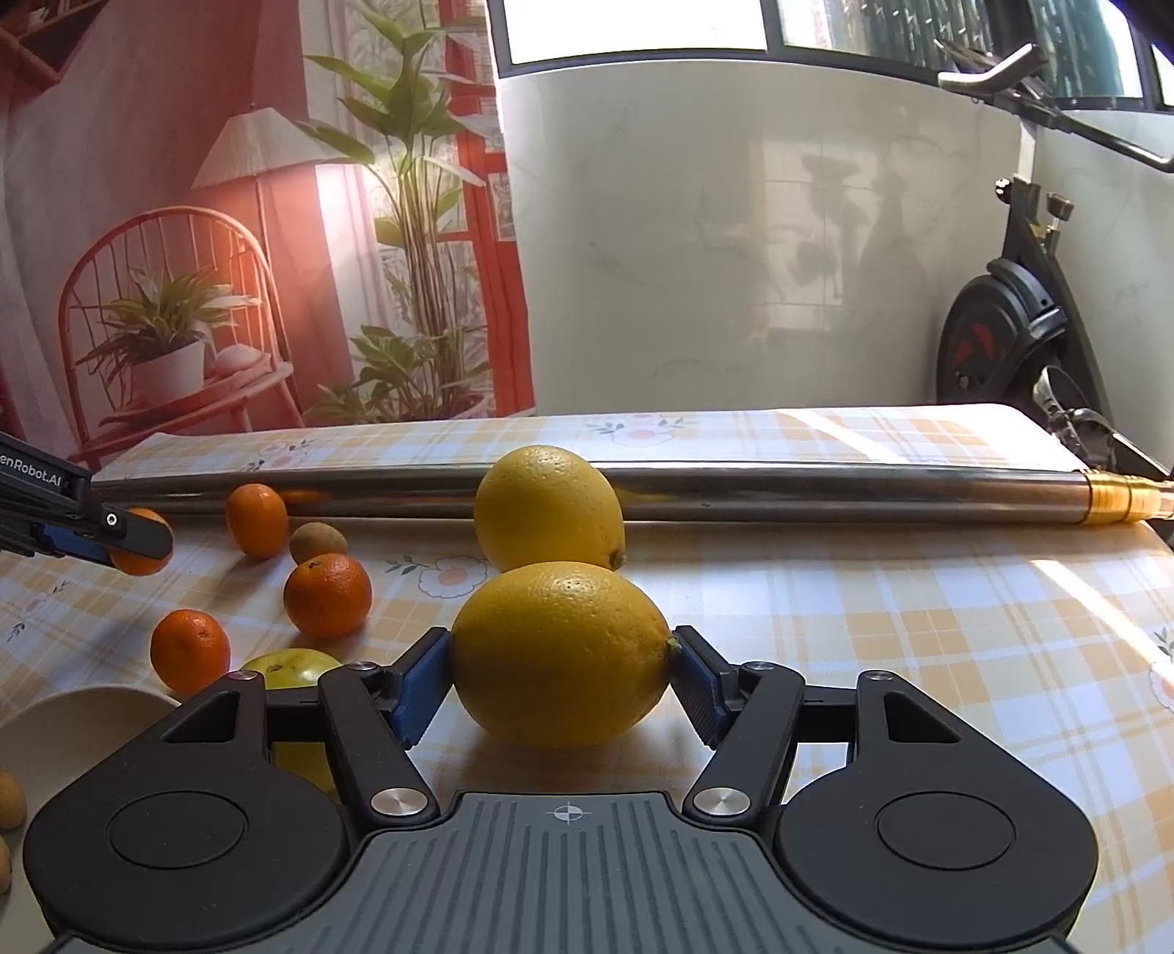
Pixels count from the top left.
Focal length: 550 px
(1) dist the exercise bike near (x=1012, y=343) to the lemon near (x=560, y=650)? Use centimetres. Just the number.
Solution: 107.1
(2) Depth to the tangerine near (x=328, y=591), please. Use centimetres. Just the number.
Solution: 19.9
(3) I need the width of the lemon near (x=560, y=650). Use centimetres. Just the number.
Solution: 5.1
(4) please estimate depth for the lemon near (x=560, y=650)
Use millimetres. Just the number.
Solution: 118
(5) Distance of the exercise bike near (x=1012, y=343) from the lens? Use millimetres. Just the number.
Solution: 710
